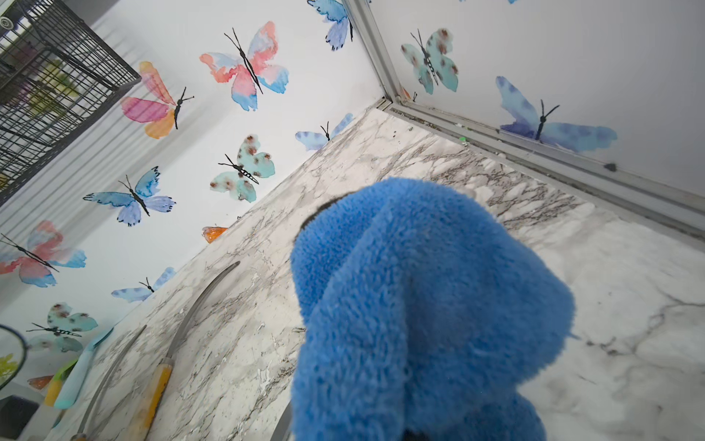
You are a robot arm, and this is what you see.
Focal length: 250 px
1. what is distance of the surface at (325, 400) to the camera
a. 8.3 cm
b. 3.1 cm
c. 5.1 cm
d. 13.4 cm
c
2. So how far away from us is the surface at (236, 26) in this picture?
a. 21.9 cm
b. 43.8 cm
b
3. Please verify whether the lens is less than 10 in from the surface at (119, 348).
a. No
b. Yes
a
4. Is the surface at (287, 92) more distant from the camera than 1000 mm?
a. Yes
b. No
b
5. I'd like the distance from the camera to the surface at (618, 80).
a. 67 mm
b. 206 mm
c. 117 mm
b
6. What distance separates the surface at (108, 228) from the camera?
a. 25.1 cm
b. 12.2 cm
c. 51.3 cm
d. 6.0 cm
c
